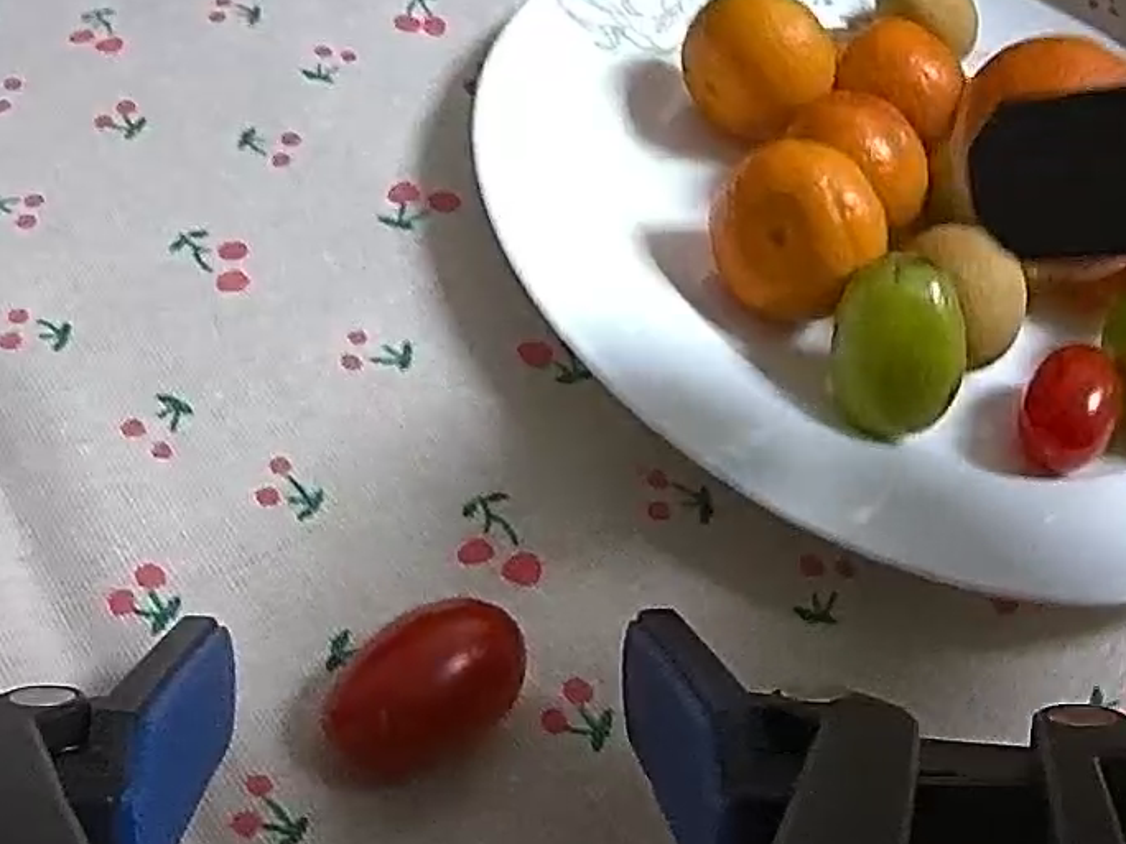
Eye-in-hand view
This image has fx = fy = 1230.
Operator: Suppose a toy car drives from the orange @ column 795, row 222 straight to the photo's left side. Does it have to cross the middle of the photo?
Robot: Yes.
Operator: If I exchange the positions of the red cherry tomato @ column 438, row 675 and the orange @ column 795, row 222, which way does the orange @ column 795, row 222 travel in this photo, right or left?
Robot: Left.
